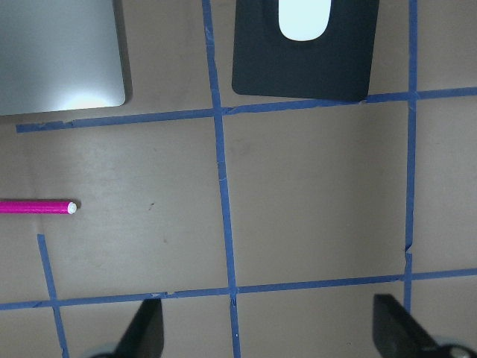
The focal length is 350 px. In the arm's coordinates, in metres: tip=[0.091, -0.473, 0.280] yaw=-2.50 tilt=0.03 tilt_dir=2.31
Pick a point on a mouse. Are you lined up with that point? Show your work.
Mouse: at (303, 19)
Where the gripper would land: (250, 194)
Error right in the image ≈ 0.063 m
Error up in the image ≈ 0.204 m
Image right, in the arm's axes = (cos(yaw), sin(yaw)) = (cos(-2.50), sin(-2.50)) = (-0.801, -0.598)
Image up, in the arm's axes = (-sin(yaw), cos(yaw)) = (0.598, -0.801)
Move = error right · image right + error up · image up = 0.063 · (-0.801, -0.598) + 0.204 · (0.598, -0.801) = (0.072, -0.201) m
Goal = tip + move = (0.091, -0.473) + (0.072, -0.201) = (0.163, -0.674) m
Length of the move = √(0.072² + (-0.201)²) = 0.214 m
Lined up (within 0.02 m)? 0.214 ≥ 0.02, so no
